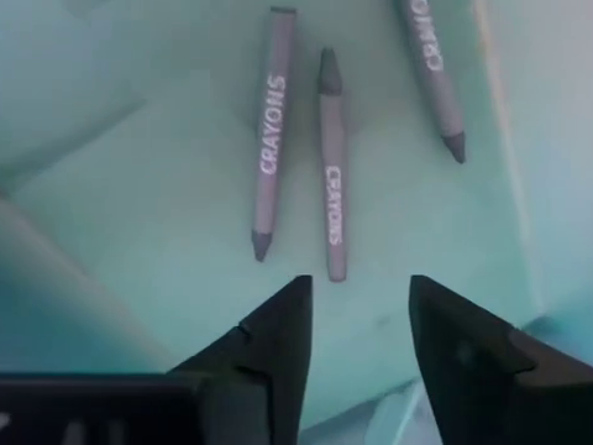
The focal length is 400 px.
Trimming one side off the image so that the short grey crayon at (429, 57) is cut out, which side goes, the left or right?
right

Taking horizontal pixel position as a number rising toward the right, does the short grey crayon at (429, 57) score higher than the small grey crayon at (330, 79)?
yes

